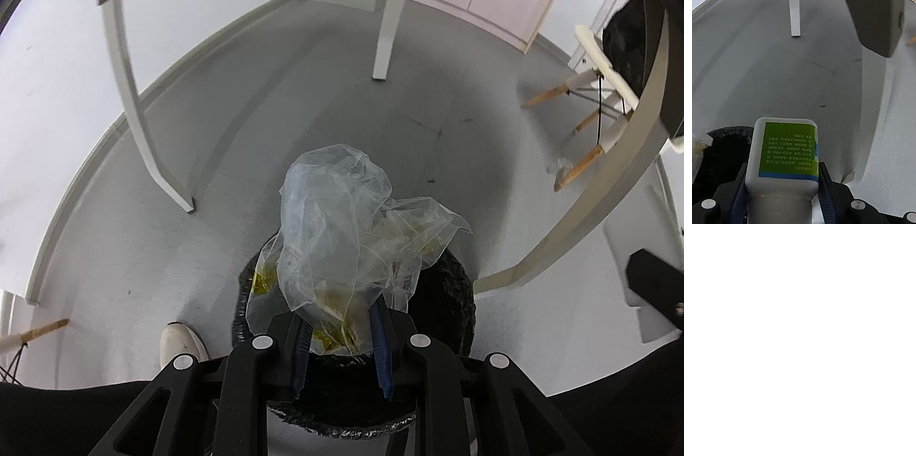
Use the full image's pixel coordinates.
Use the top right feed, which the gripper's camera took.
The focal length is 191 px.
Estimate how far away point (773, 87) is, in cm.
70.8
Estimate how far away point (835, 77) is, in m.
0.71
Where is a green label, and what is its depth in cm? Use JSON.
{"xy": [785, 152], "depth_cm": 10.0}
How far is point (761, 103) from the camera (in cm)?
68.3
